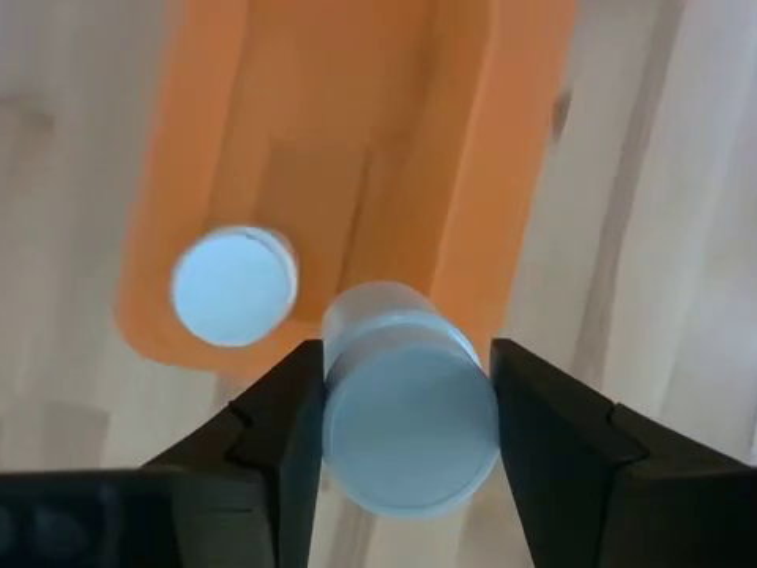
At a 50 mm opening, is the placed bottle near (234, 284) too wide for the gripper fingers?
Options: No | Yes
No
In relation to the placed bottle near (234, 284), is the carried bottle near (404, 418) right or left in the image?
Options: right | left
right
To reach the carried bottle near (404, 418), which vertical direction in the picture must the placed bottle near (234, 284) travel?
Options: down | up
down
